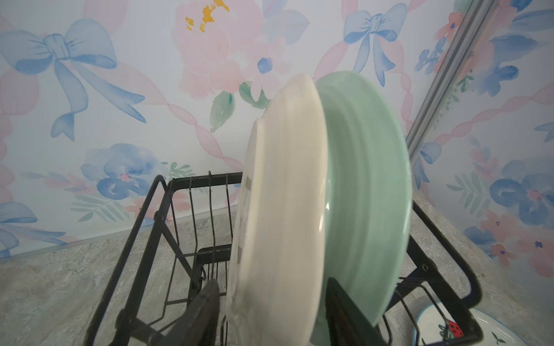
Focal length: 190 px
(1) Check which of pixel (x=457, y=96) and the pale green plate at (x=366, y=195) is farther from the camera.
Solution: Pixel (x=457, y=96)
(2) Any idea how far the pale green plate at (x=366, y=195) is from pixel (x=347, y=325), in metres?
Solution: About 0.050 metres
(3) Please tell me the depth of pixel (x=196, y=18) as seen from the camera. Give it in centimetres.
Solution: About 31.8 centimetres
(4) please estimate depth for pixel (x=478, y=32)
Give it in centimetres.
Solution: About 43.7 centimetres
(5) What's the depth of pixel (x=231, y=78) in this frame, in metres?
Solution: About 0.384 metres
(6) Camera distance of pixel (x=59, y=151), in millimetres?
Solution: About 367 millimetres
